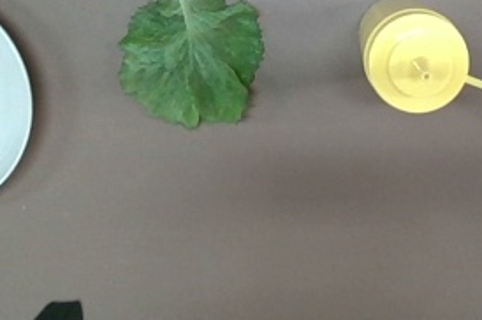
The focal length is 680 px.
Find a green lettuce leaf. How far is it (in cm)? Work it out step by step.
Location: (189, 46)
Endpoints: (133, 15), (262, 45)
Size in the image = √((262 − 133)² + (45 − 15)²) = 132 px
True size ≈ 11.1 cm
Depth = focal length × true size / size in the image = 680 × 11.1 / 132 = 57.2 cm
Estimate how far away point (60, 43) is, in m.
0.578
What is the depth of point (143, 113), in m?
0.586
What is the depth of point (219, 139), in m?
0.588
